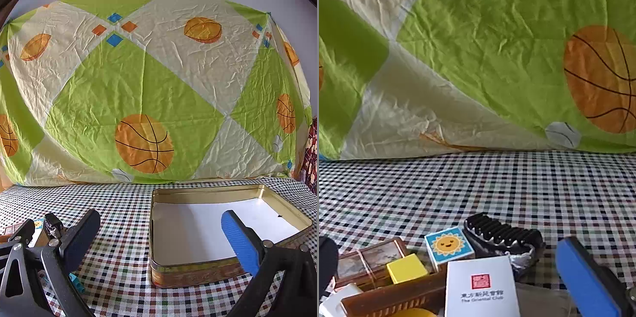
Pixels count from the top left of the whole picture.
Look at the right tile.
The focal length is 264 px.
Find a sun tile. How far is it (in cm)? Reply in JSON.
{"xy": [449, 244], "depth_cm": 20.5}
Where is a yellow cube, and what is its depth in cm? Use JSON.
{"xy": [407, 267], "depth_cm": 18.9}
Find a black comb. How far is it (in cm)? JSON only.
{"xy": [502, 235], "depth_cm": 18.9}
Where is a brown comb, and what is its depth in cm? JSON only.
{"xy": [389, 303], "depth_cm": 14.3}
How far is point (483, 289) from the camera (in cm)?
13.7
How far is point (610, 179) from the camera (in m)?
0.317
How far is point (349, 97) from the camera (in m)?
0.403
